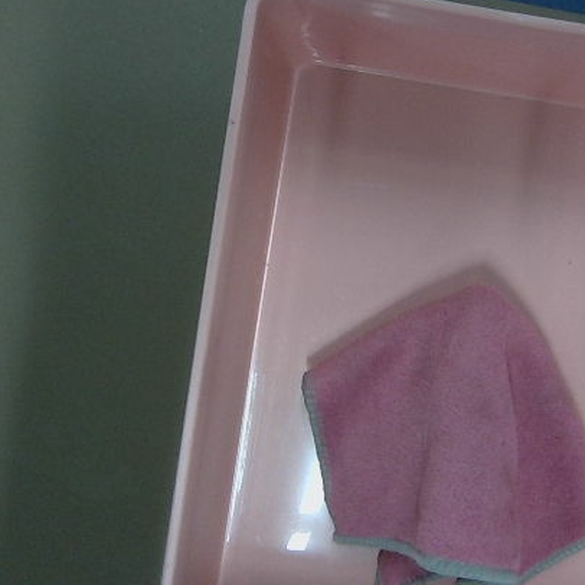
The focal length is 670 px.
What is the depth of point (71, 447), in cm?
34.9
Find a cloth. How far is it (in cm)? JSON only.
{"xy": [460, 441], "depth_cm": 32.1}
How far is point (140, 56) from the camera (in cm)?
33.6
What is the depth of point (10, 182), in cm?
33.9
